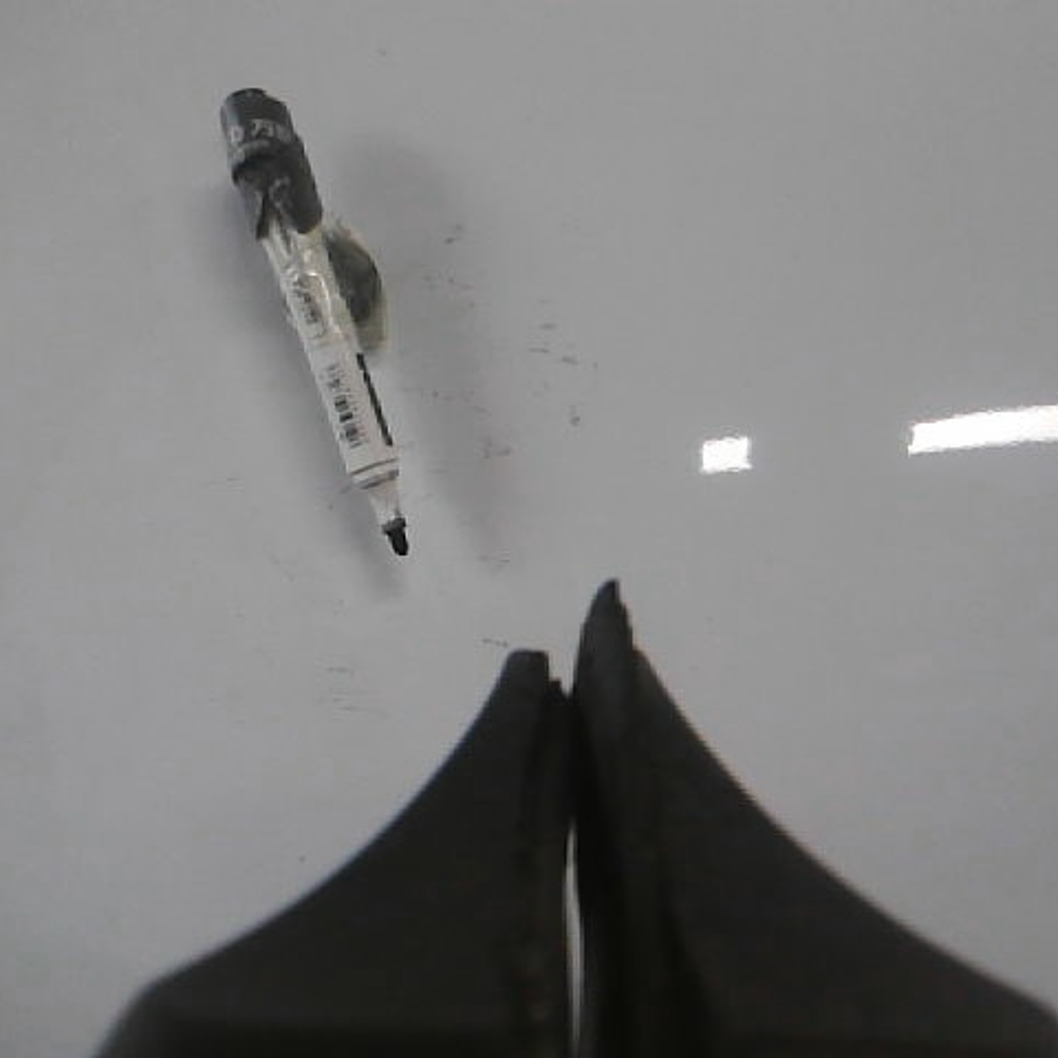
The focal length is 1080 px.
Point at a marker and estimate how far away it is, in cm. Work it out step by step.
Pixel: (331, 298)
Endpoints: (251, 89), (398, 466)
Apparent size = sqrt((398 - 251)^2 + (466 - 89)^2) = 405 px
Physical size ≈ 11.4 cm
Distance = focal length * physical size / apparent size = 1080 * 11.4 / 405 = 30.4 cm
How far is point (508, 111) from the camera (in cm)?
33.2
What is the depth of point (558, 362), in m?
0.328
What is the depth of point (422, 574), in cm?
32.7
